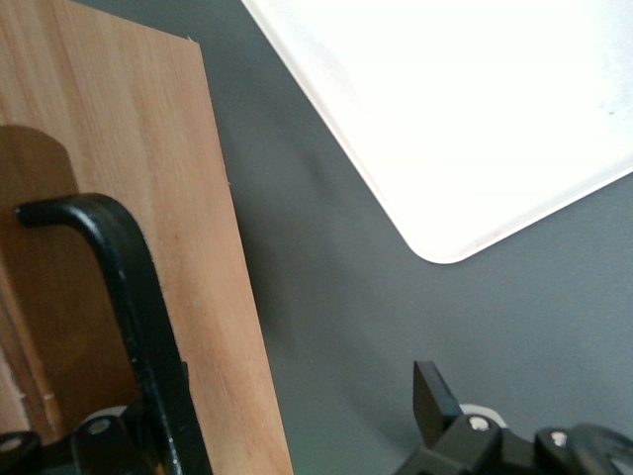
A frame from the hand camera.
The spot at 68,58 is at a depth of 0.14 m.
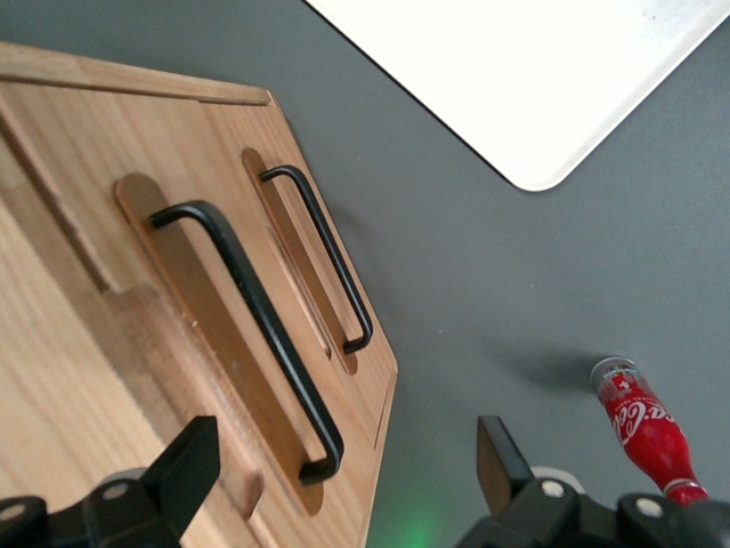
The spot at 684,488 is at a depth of 0.34 m.
